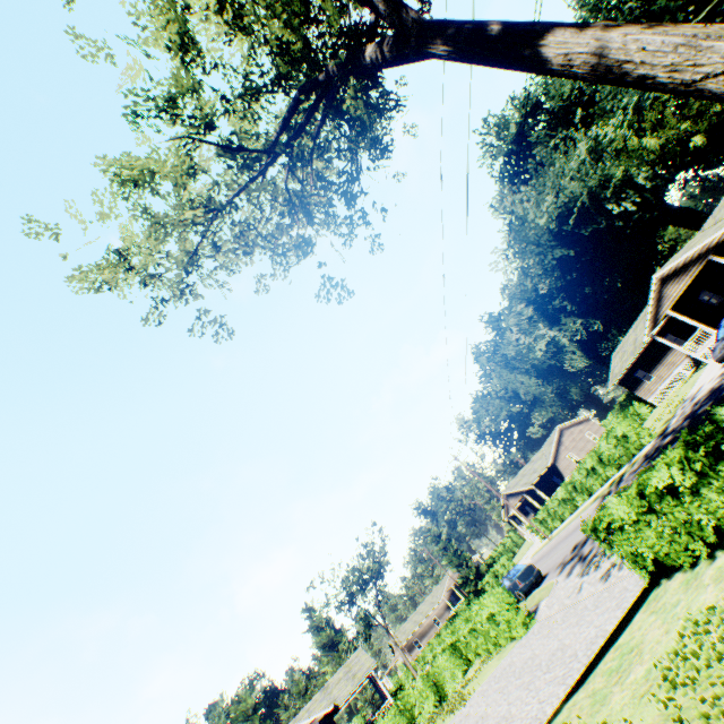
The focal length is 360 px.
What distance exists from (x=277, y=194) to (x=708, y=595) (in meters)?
15.9

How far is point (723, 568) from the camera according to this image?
7059 millimetres

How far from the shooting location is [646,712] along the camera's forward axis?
224 inches

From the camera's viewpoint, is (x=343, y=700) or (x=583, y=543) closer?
(x=583, y=543)

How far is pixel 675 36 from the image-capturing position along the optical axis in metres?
3.55

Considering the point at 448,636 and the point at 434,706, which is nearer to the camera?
the point at 434,706

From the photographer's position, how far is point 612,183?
41406 millimetres

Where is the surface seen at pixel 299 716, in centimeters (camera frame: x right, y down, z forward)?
(-581, 3282, 3350)

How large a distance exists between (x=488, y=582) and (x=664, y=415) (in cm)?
3749

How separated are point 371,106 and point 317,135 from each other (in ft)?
7.01

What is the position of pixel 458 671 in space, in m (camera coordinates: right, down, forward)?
(6.05, 19.35, 22.64)

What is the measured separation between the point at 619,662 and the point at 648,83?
10235 millimetres

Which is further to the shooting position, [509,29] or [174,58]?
[174,58]

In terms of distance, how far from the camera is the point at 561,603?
15.2 metres

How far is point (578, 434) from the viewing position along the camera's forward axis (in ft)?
162

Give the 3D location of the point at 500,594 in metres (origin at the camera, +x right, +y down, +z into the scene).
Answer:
(6.63, 11.12, 17.31)

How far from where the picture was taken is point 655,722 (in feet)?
17.3

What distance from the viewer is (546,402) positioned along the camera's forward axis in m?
78.9

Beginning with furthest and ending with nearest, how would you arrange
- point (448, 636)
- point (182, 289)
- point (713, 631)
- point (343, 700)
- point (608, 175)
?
point (608, 175) > point (343, 700) > point (448, 636) > point (182, 289) > point (713, 631)

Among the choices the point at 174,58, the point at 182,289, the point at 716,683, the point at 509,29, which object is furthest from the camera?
the point at 182,289

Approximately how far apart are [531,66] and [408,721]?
30.0 metres

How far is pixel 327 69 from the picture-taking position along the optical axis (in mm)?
9086

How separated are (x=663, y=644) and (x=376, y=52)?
40.6ft
